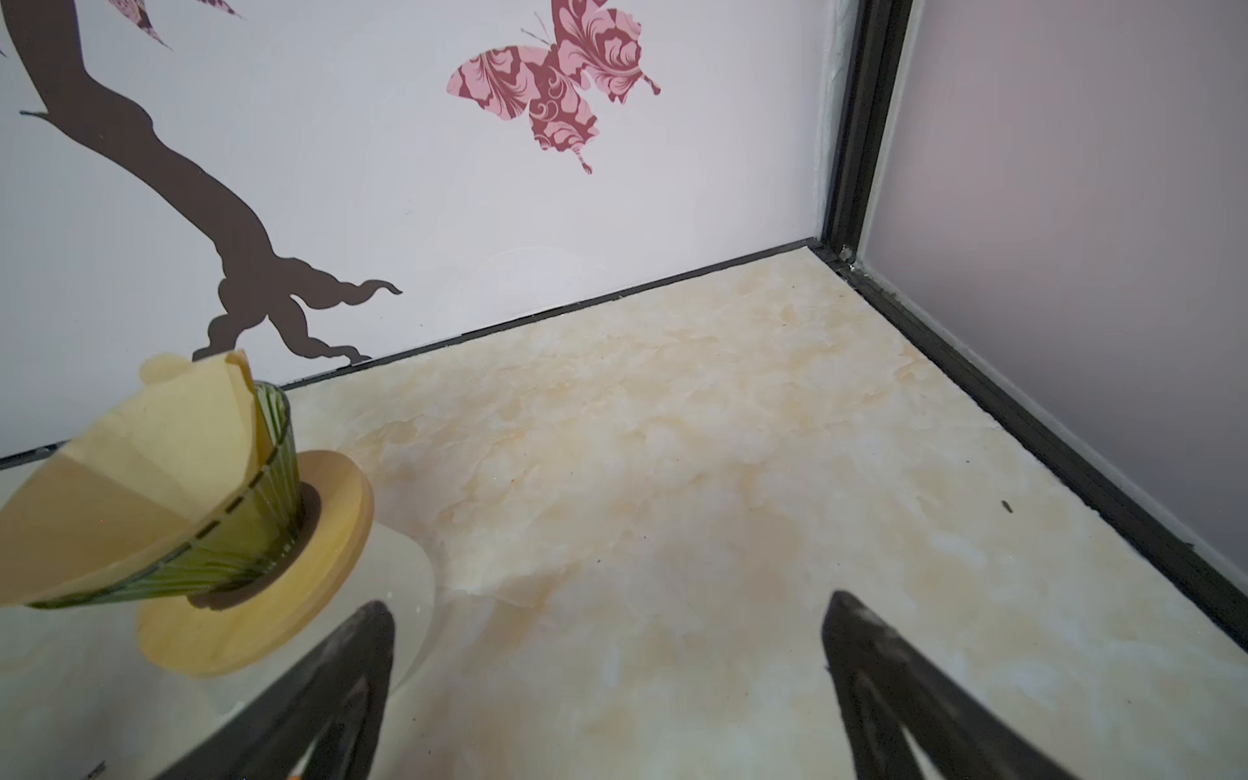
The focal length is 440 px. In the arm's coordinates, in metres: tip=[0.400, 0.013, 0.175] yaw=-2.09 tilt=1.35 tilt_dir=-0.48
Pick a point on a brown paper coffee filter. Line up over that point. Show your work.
Brown paper coffee filter: pixel (127, 491)
Spot straight below the gripper: (672, 778)
Offset right in the image ≈ -0.212 m
Offset up in the image ≈ 0.076 m
Image right, in the arm's axes = (cos(yaw), sin(yaw)) = (cos(-2.09), sin(-2.09)) = (-0.496, -0.868)
Image up, in the arm's axes = (-sin(yaw), cos(yaw)) = (0.868, -0.496)
Move = offset right * image right + offset up * image up = -0.212 * (-0.496, -0.868) + 0.076 * (0.868, -0.496) = (0.171, 0.146) m
Goal = tip + move = (0.400, 0.013) + (0.171, 0.146) = (0.571, 0.159) m
Distance to move = sqrt(0.171^2 + 0.146^2) = 0.225 m
Lined up to begin with (within 0.02 m)? 0.225 >= 0.02, so no
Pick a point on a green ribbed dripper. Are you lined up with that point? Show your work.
Green ribbed dripper: pixel (244, 543)
Spot straight below the gripper: (672, 778)
Offset right in the image ≈ -0.149 m
Offset up in the image ≈ 0.053 m
Image right, in the arm's axes = (cos(yaw), sin(yaw)) = (cos(-2.09), sin(-2.09)) = (-0.496, -0.868)
Image up, in the arm's axes = (-sin(yaw), cos(yaw)) = (0.868, -0.496)
Move = offset right * image right + offset up * image up = -0.149 * (-0.496, -0.868) + 0.053 * (0.868, -0.496) = (0.120, 0.103) m
Goal = tip + move = (0.400, 0.013) + (0.120, 0.103) = (0.520, 0.116) m
Distance to move = sqrt(0.120^2 + 0.103^2) = 0.158 m
Lined up (within 0.02 m)? 0.158 >= 0.02, so no
